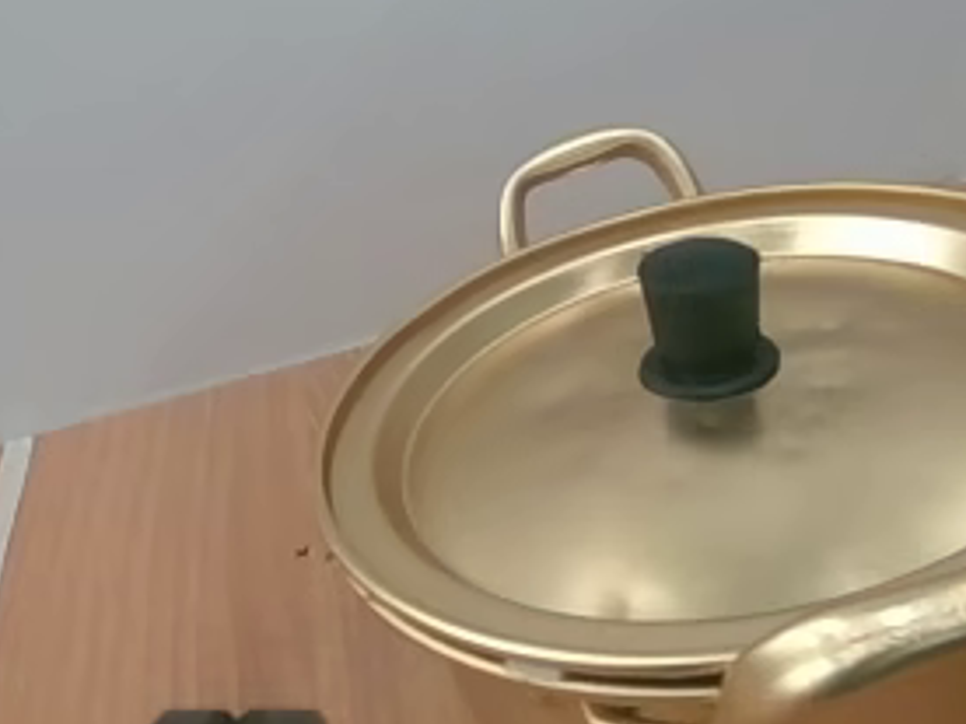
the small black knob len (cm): 3
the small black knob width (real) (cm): 2
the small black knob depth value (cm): 26
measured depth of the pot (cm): 24
